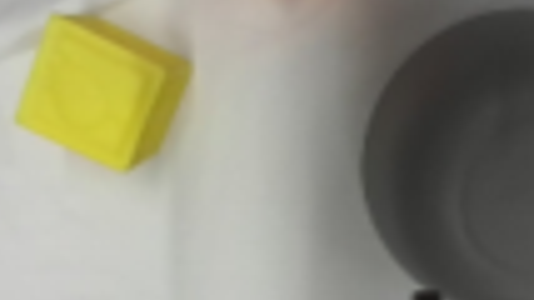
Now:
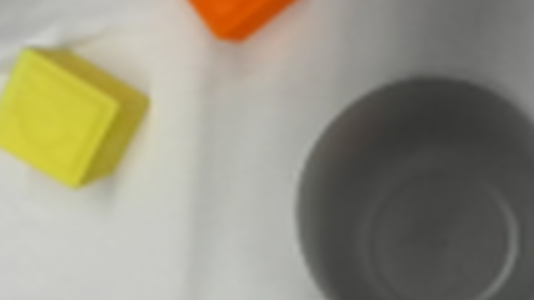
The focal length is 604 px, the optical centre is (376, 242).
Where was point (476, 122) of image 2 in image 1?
out of view
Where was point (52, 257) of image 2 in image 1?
[101, 251]
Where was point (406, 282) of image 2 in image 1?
[505, 247]
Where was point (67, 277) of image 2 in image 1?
[119, 271]
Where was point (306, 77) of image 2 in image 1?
[367, 23]
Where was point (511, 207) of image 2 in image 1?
out of view
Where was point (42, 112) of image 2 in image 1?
[79, 87]
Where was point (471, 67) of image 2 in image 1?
out of view
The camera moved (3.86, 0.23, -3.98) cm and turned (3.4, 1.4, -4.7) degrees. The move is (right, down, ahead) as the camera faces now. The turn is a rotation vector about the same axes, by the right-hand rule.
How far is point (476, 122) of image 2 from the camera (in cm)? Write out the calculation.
Match in image 1: out of view, so can't triangulate
Estimated depth ≈ 34.4 cm
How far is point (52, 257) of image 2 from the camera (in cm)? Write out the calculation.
Match in image 1: (101, 251)
Lens distortion: small
Without the rotation = (101, 251) rotated by (-3.4, -1.4, 4.7) degrees = (81, 264)
Parallax in x = 81 - 52 = 29 px
Pixels from centre = 81 - 376 = -295 px
Depth = (focal length * move right - pixels from centre * move ahead) / parallax = (604 * 3.86 - (-295) * (-3.98)) / 29 = (2331.44 - 1174.1) / 29 = 1157.34 / 29 = 39.9 cm
